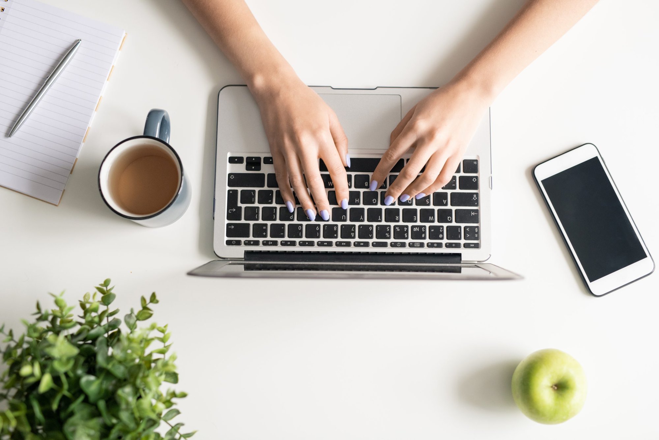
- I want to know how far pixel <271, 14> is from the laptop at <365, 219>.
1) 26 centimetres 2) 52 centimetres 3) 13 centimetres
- 1
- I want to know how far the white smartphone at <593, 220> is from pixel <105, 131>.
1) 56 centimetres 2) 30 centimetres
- 1
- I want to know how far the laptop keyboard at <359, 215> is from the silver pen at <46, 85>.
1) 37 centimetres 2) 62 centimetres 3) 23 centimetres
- 1
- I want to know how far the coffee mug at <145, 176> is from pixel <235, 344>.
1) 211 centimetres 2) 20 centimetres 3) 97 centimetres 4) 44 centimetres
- 2
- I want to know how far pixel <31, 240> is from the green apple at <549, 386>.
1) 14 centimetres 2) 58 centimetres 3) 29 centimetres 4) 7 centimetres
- 2
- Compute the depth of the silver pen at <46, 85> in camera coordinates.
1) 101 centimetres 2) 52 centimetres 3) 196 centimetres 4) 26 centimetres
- 2
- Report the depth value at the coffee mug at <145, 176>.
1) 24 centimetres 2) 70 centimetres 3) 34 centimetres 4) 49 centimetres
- 4
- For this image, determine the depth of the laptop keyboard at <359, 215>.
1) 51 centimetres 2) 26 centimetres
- 1
